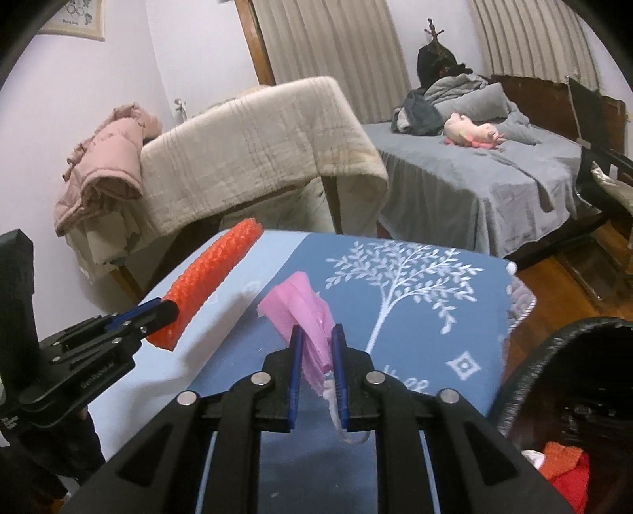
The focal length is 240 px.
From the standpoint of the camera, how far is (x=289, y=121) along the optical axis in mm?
513

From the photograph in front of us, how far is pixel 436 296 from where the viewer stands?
250 mm

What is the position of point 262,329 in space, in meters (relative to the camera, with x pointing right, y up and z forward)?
(-0.064, -0.071, 0.278)

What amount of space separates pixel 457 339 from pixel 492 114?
1514 mm

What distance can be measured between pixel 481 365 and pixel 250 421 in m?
0.21

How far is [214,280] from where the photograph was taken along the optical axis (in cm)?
19.2

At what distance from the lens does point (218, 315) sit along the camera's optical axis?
1.037ft

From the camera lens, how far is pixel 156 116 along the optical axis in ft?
4.83

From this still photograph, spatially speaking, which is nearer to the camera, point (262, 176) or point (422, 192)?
point (262, 176)

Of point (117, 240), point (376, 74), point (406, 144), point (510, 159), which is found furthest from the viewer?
point (376, 74)

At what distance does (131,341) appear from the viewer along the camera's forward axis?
11.1cm

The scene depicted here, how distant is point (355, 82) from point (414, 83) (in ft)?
2.51

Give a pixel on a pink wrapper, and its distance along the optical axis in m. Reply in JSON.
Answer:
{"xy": [300, 312], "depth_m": 0.132}

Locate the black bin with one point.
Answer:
(561,355)

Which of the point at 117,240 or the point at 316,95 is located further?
the point at 117,240

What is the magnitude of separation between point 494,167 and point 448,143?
386mm

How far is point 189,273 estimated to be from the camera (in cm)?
18.4

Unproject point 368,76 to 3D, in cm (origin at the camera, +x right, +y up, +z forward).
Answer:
(54.1, 202.2, 191.5)

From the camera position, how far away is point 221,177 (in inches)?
22.14
